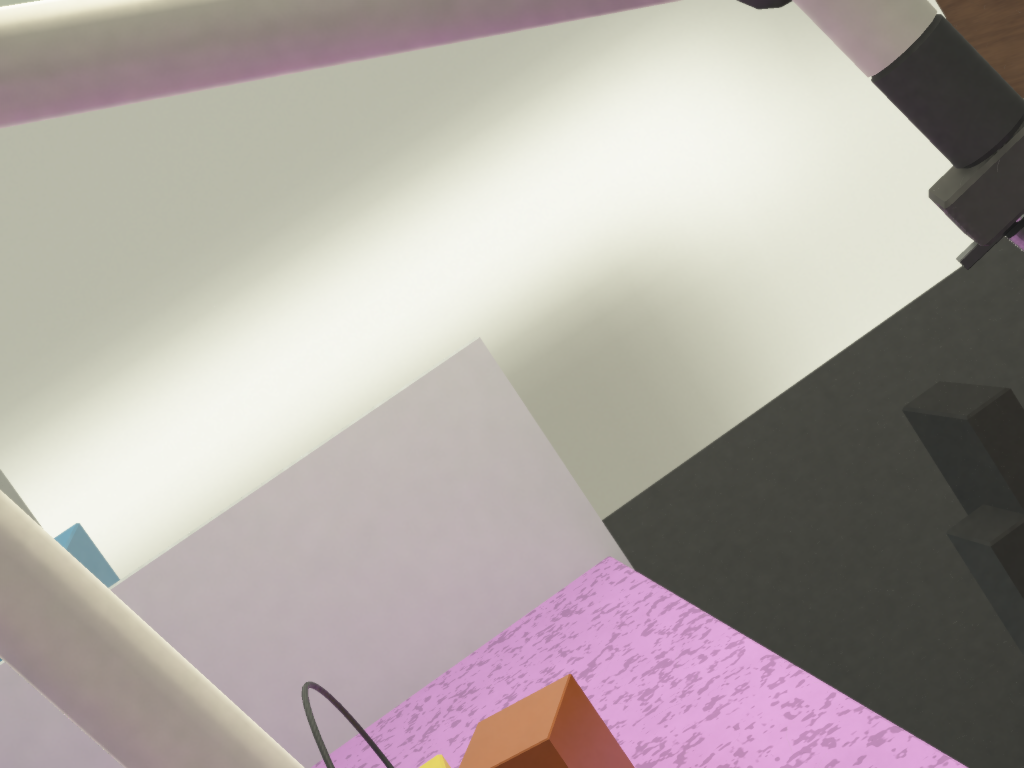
the surface at x=980, y=375 further from lens than the surface at x=433, y=765
=> Yes
In terms of depth, which comes first from the camera: the surface at x=560, y=702 or the surface at x=338, y=465?
=> The surface at x=560, y=702
The surface at x=417, y=506 and the surface at x=880, y=355: distance? Round it.
=> Roughly 3.9 metres
how far between the surface at x=980, y=375 and the surface at x=338, y=465
Round it.
=> Roughly 3.3 metres
What depth does the camera see the surface at x=417, y=506 at? Round it.
=> Roughly 1.4 metres
depth of the surface at x=880, y=355
Round it.
=> Roughly 5.2 metres
How much distance separates the camera from the surface at x=1006, y=63? Round it.
=> Roughly 2.3 metres
